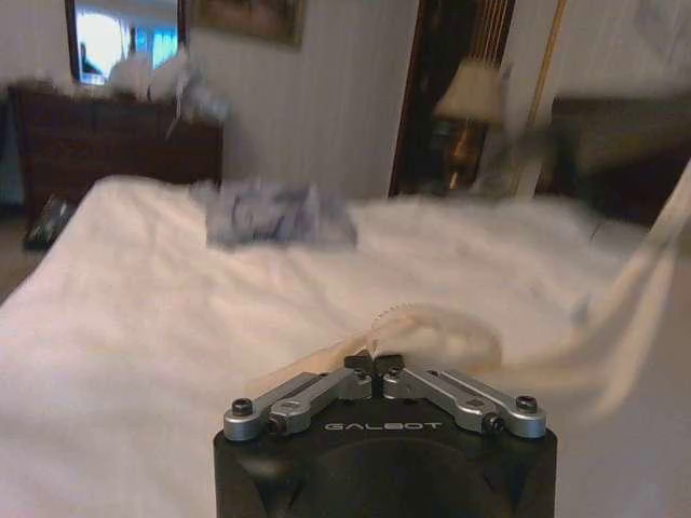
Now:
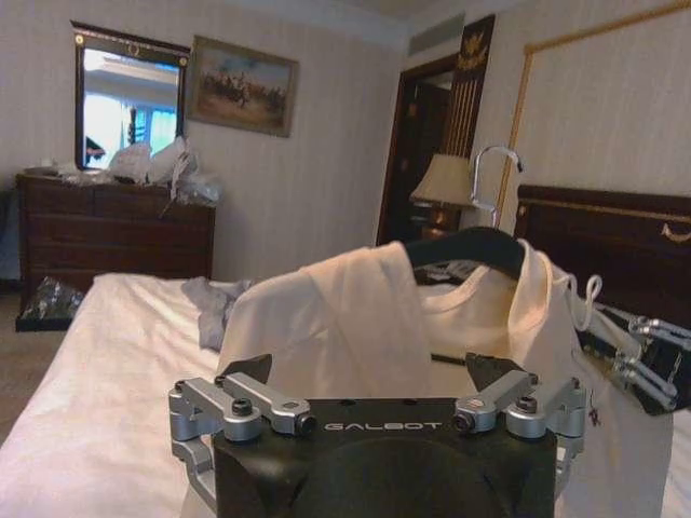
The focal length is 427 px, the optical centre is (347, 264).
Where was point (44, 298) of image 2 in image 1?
[51, 218]
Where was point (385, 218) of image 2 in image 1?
[404, 140]
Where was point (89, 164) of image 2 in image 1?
[86, 80]
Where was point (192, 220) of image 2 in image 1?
[199, 139]
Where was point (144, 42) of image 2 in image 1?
out of view
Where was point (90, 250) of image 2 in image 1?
[93, 170]
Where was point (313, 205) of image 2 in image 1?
[326, 128]
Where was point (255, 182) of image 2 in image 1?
[264, 102]
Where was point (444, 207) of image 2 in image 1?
[468, 126]
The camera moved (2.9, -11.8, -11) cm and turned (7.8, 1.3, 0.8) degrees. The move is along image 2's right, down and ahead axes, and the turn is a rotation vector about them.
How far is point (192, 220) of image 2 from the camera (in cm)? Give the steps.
Same point in image 1: (199, 139)
Lens distortion: small
Without the rotation = (199, 139) rotated by (-7.8, -1.3, -0.8) degrees = (191, 201)
Shift in y = 201 - 220 = -19 px
Pixels from centre = 201 - 264 = -63 px
Depth = (focal length · move down - pixels from centre · move ahead) / shift = (427 · (-11.8) - (-63) · (-11)) / (-19) = (-5038.6 - 693) / (-19) = -5731.6 / (-19) = 301.7 cm
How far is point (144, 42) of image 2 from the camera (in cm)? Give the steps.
Same point in image 1: out of view, so can't triangulate
Estimated depth ≈ 296.8 cm
